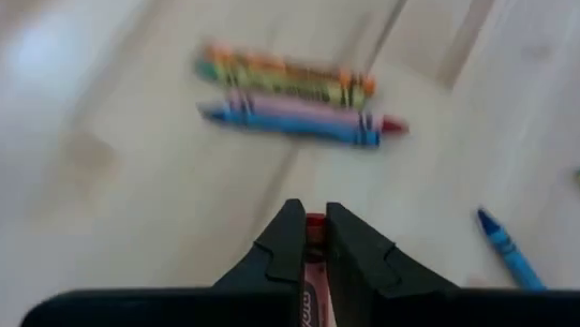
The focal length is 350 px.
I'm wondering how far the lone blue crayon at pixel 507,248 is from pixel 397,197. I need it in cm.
about 5.4 cm
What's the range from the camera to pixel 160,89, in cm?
about 18.4 cm
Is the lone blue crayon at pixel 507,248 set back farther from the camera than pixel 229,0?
no
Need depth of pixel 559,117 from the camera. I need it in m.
about 0.180 m
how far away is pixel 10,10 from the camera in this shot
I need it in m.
about 0.193 m
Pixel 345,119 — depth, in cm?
about 17.4 cm
